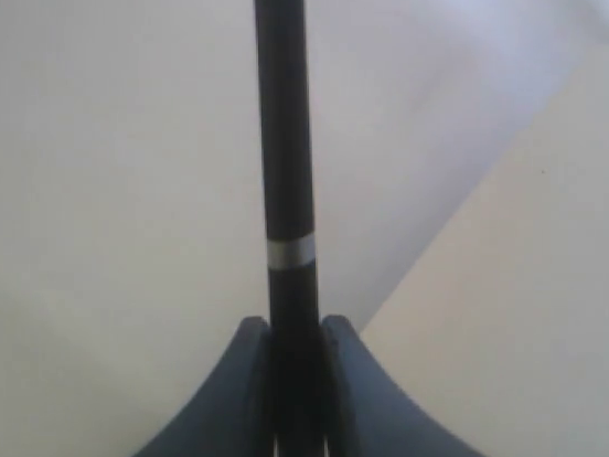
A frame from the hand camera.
What's the camera depth reading for pixel (602, 395)?
A. 14.4 centimetres B. 3.5 centimetres C. 29.1 centimetres D. 7.1 centimetres
Answer: C
What's the camera depth reading for pixel (173, 368)?
A. 37.0 centimetres B. 59.6 centimetres
Answer: B
What's the camera depth reading for pixel (556, 375)?
A. 150.5 centimetres B. 69.5 centimetres C. 32.1 centimetres
Answer: C
What's the camera depth reading for pixel (545, 25)?
A. 38.3 centimetres B. 80.6 centimetres C. 116.9 centimetres D. 55.6 centimetres
Answer: D
What's the camera depth reading for pixel (386, 195)?
A. 215.9 centimetres B. 89.7 centimetres C. 139.2 centimetres D. 57.9 centimetres
Answer: D
What's the camera depth reading for pixel (119, 144)?
A. 23.9 centimetres B. 11.0 centimetres C. 5.0 centimetres D. 51.9 centimetres
Answer: D
Range to pixel (250, 254)?
A. 19.6 centimetres B. 56.9 centimetres C. 33.4 centimetres D. 11.5 centimetres
Answer: B
